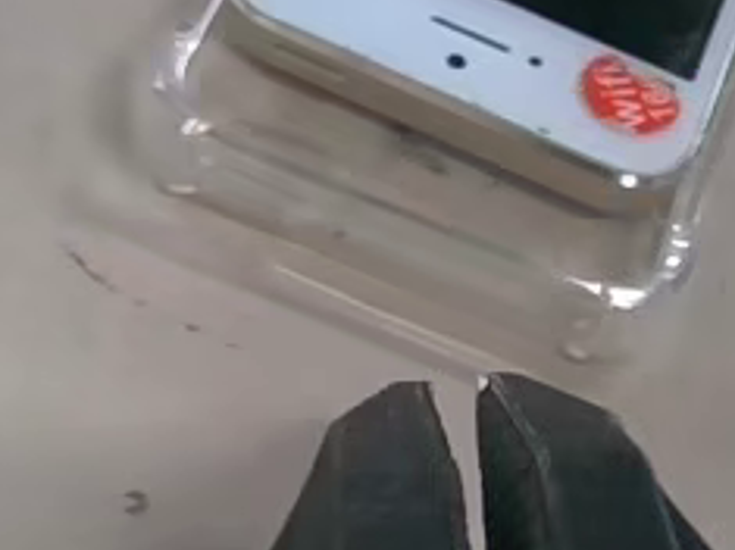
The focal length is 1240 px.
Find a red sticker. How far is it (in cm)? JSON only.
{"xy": [633, 101], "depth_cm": 13.1}
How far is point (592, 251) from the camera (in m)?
0.131
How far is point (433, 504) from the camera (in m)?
0.073
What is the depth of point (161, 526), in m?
0.106
